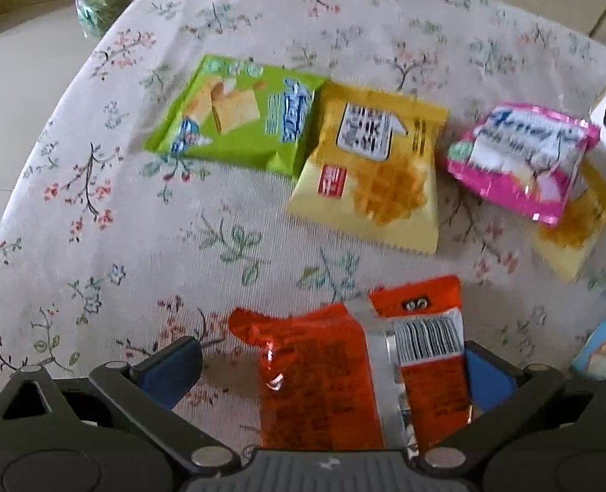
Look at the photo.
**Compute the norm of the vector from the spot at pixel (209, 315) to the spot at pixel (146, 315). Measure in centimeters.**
2.8 cm or so.

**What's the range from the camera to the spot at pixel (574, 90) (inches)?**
I'd say 9.0 in.

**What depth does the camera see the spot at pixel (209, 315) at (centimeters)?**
Looks like 15.6 cm.

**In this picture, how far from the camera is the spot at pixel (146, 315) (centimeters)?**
Depth: 15.5 cm.

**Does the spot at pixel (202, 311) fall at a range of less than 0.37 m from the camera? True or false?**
true

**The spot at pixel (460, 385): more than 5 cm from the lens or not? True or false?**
true

